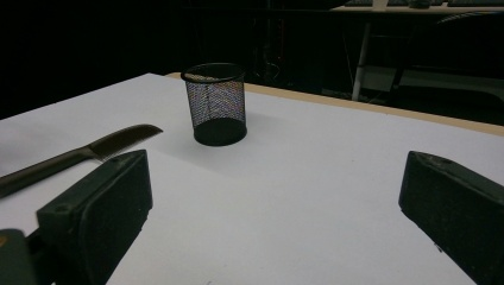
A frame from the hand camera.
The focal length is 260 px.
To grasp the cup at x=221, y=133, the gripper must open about 3.0 in.
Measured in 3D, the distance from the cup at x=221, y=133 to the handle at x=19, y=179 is 9.7 in.
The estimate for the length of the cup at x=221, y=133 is 4.9 in.
